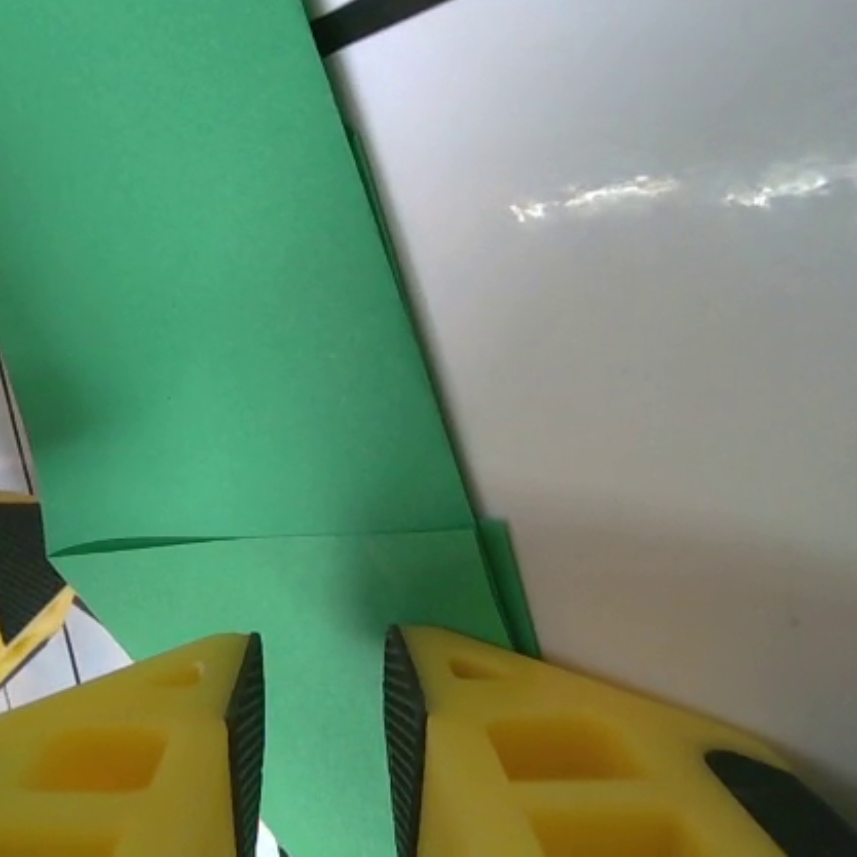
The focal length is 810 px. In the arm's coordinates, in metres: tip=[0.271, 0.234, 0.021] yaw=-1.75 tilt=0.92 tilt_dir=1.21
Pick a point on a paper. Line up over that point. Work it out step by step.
Paper: pixel (190, 282)
Where the gripper would land: (377, 645)
Offset right in the image ≈ -0.034 m
Offset up in the image ≈ 0.040 m
Image right, in the arm's axes = (cos(yaw), sin(yaw)) = (cos(-1.75), sin(-1.75)) = (-0.178, -0.984)
Image up, in the arm's axes = (-sin(yaw), cos(yaw)) = (0.984, -0.178)
Move = offset right · image right + offset up · image up = -0.034 · (-0.178, -0.984) + 0.040 · (0.984, -0.178) = (0.045, 0.026) m
New position = tip + move = (0.271, 0.234) + (0.045, 0.026) = (0.316, 0.260) m
Length of the move = √(0.045² + 0.026²) = 0.052 m
Already lined up (within 0.02 m)? 0.052 ≥ 0.02, so no
